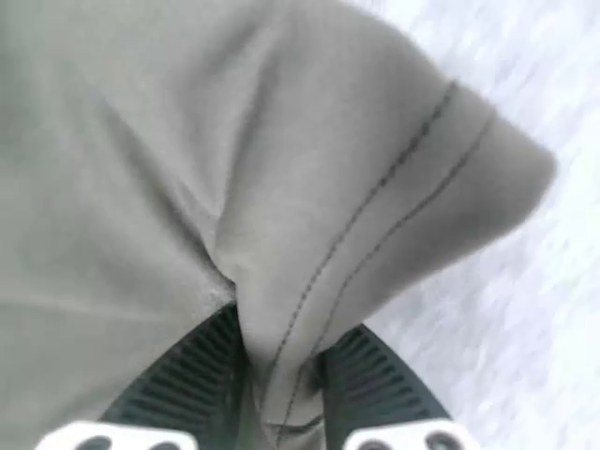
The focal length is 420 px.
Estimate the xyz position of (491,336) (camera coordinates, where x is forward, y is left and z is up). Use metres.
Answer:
(0.220, -0.101, -0.059)

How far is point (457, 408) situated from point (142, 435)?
20.6 cm

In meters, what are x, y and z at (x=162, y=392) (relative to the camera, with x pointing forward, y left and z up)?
(0.083, 0.026, -0.033)

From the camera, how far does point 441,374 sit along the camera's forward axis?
21.5 cm

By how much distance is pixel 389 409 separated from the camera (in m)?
0.081

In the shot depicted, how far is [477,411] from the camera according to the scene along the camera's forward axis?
23.5 cm

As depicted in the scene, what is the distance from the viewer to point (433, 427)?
7.2 cm

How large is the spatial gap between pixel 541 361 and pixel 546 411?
1.62 inches

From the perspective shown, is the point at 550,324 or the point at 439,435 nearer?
the point at 439,435

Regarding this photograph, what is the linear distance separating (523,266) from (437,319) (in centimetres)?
5.1

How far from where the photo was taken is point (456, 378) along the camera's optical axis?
0.720 ft

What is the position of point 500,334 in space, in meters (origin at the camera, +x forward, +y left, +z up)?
(0.222, -0.106, -0.058)

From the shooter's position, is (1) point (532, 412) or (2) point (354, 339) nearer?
(2) point (354, 339)

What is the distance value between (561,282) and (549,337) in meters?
0.035

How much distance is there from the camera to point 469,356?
8.65 inches

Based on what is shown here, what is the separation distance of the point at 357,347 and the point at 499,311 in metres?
0.145

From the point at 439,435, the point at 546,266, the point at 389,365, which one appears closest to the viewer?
the point at 439,435

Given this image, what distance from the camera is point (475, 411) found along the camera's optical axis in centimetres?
23.4

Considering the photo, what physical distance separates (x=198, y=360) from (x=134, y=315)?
0.199 ft

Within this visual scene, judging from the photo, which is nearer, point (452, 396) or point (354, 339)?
point (354, 339)

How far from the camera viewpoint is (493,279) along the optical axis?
0.207 metres

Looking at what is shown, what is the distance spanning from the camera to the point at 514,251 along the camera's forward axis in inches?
8.08

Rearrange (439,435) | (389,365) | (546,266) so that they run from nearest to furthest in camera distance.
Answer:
1. (439,435)
2. (389,365)
3. (546,266)
